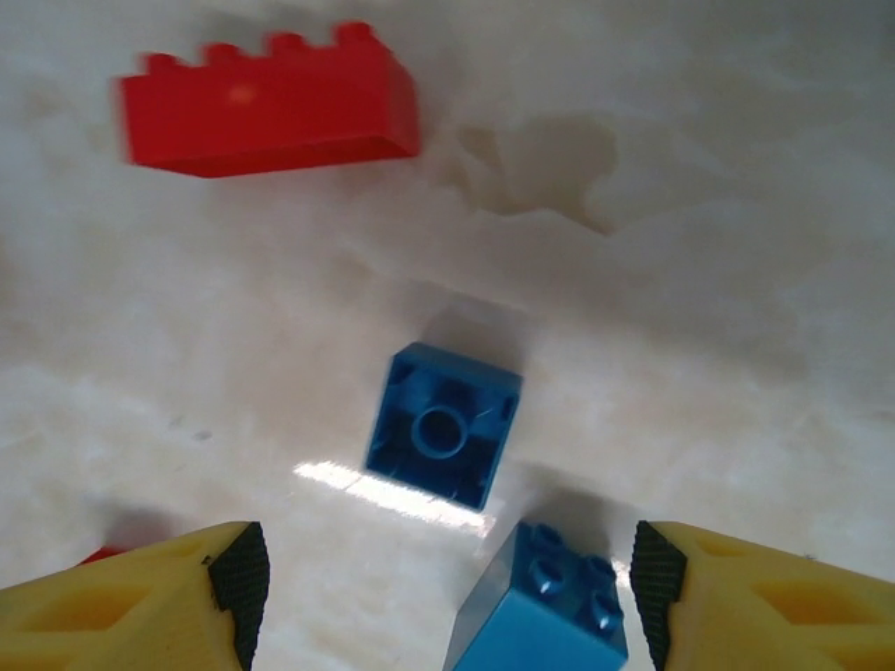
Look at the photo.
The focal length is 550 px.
Input: If the long red plastic brick @ x=299, y=105 were slid straight up to the top edge of the photo, would it still be in the right half?
Output: No
Input: Which side of the blue lego @ x=449, y=404 would I tap, right or left as seen in the image, to move it farther from the long red plastic brick @ x=299, y=105?
Output: Left
Input: Which has less clearance from the photo's top edge, the long red plastic brick @ x=299, y=105 or the blue lego @ x=449, y=404?
Output: The long red plastic brick
